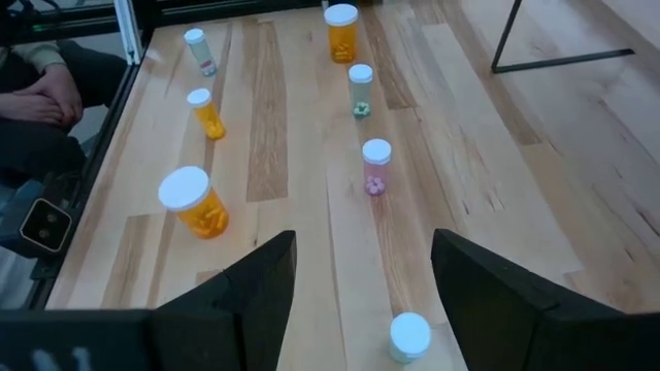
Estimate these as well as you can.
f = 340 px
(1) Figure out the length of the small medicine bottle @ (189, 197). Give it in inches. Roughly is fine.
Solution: 3
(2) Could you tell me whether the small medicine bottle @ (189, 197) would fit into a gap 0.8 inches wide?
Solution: nope
